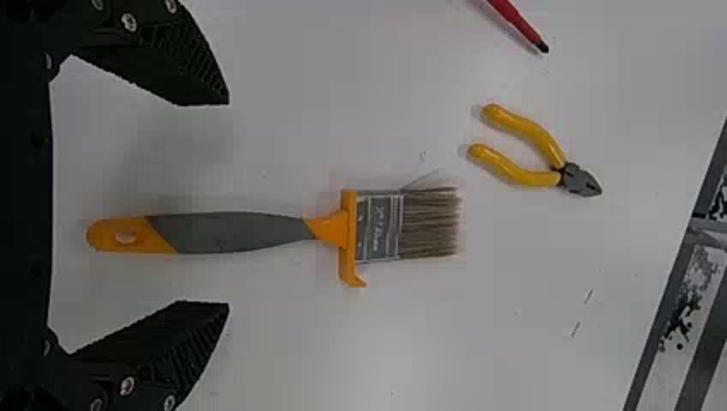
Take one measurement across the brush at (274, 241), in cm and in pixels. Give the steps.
True span ≈ 22.1 cm
Edge pixels: (93, 248), (456, 235)
Span in the image = √((456 - 93)² + (248 - 235)²) = 363 px
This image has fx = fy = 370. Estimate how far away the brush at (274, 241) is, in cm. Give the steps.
Distance = focal length × true span / span in the image = 370 × 22.1 / 363 = 22.5 cm
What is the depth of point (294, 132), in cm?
22.9
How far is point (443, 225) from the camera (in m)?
0.266
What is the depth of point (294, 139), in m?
0.229
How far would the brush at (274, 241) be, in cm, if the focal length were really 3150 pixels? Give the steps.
Distance = focal length × true span / span in the image = 3150 × 22.1 / 363 = 191.8 cm
